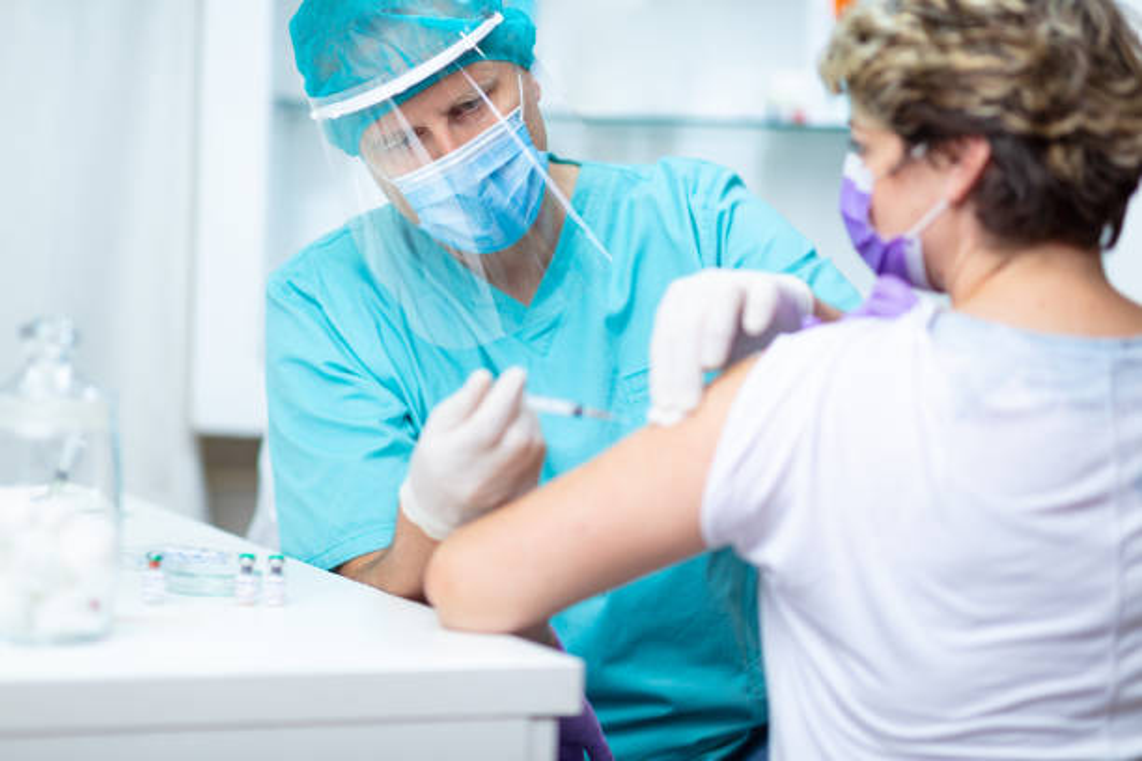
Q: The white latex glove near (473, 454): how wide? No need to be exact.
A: 0.1 m.
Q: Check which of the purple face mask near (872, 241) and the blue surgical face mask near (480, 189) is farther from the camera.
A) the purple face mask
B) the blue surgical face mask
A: B
